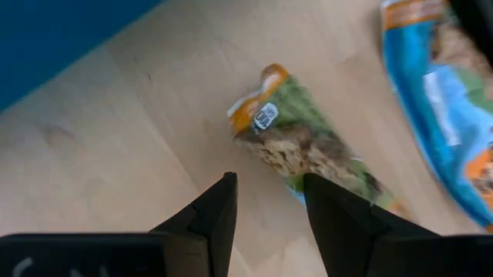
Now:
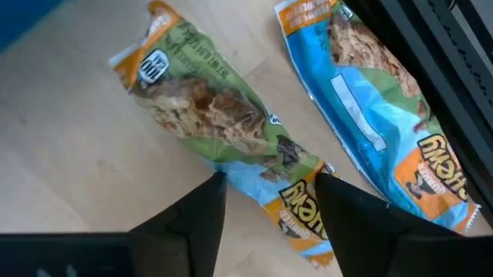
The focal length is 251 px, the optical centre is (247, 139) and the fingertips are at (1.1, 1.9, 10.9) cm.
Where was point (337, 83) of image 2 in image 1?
[429, 80]
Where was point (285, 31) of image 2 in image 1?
[386, 26]
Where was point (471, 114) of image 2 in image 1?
out of view
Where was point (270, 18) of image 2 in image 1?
[371, 13]
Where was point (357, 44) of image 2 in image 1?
[458, 45]
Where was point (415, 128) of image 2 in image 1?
[490, 129]
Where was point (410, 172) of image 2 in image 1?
[478, 169]
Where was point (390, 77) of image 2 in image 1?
[479, 80]
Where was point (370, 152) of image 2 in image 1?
[441, 147]
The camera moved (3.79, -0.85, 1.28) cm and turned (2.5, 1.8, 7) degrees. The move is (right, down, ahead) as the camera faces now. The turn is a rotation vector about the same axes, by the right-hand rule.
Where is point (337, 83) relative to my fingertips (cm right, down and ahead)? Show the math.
Match in image 1: (429, 80)
Lens distortion: small
Without the rotation = (429, 80) rotated by (-2.5, -1.8, -7) degrees = (408, 72)
Shift in x = 408 - 337 = 71 px
Pixels from centre = 408 - 247 = 161 px
Depth = (focal length × move right - pixels from centre × move ahead) / shift = (251 × 3.79 - 161 × 1.28) / 71 = (951.29 - 206.08) / 71 = 745.21 / 71 = 10.5 cm
Right of the camera = (x - centre x) × depth / focal length = (337 - 247) × 10.5 / 251 = 3.8 cm
Down from the camera = (y - centre y) × depth / focal length = (83 - 139) × 10.5 / 251 = -2.3 cm
From the fingertips = (right, down, depth) - fingertips = (3.8, -2.3, 10.5) - (1.1, 1.9, 10.9) = (2.7, -4.2, -0.4) cm
Between the fingers? no
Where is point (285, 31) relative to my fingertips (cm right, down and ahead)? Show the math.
Match in image 1: (386, 26)
Lens distortion: small
Without the rotation = (386, 26) rotated by (-2.5, -1.8, -7) degrees = (360, 26)
Shift in x = 360 - 285 = 75 px
Pixels from centre = 360 - 247 = 113 px
Depth = (focal length × move right - pixels from centre × move ahead) / shift = (251 × 3.79 - 113 × 1.28) / 75 = (951.29 - 144.64) / 75 = 806.65 / 75 = 10.8 cm
Right of the camera = (x - centre x) × depth / focal length = (285 - 247) × 10.8 / 251 = 1.6 cm
Down from the camera = (y - centre y) × depth / focal length = (31 - 139) × 10.8 / 251 = -4.6 cm
From the fingertips = (right, down, depth) - fingertips = (1.6, -4.6, 10.8) - (1.1, 1.9, 10.9) = (0.5, -6.5, -0.1) cm
Between the fingers? no
